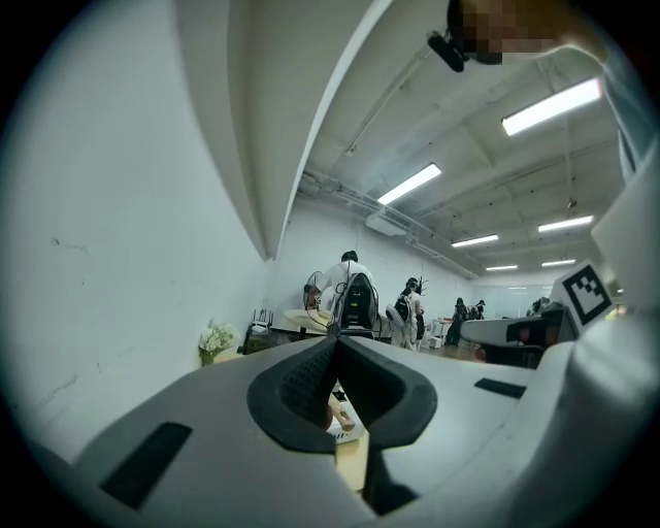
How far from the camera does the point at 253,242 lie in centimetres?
94.3

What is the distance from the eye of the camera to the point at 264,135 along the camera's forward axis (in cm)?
30.4

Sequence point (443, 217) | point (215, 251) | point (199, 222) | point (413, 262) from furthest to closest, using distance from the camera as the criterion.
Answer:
1. point (413, 262)
2. point (443, 217)
3. point (215, 251)
4. point (199, 222)

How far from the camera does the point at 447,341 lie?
3.539 meters

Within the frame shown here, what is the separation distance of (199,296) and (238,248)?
0.347m

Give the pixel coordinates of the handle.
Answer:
[340, 414]

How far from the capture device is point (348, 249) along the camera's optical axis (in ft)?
11.665

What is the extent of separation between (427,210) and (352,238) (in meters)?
1.884

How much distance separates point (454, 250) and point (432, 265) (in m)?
0.882

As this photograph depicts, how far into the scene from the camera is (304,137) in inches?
11.90

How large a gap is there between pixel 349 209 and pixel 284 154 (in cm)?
342.4

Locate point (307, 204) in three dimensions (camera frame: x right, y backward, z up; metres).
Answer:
(-0.537, -3.340, 1.275)

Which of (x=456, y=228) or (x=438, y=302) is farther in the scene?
(x=438, y=302)

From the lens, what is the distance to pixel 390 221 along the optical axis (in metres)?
3.194

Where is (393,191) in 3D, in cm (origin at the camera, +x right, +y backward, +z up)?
(95.4, -220.6, 109.4)

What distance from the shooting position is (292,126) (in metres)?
0.273

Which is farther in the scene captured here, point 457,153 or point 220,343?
point 457,153

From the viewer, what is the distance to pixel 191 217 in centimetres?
22.1
